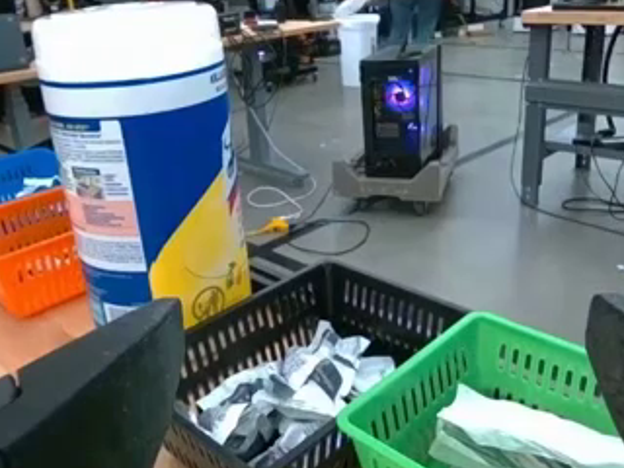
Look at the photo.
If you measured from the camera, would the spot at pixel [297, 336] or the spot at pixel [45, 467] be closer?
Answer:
the spot at pixel [45, 467]
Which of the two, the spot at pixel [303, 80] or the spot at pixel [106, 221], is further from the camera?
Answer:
the spot at pixel [303, 80]
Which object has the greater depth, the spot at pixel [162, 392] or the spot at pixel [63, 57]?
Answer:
the spot at pixel [63, 57]
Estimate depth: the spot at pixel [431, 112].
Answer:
251.5 centimeters
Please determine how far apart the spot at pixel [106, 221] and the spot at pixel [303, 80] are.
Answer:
414.8 centimeters
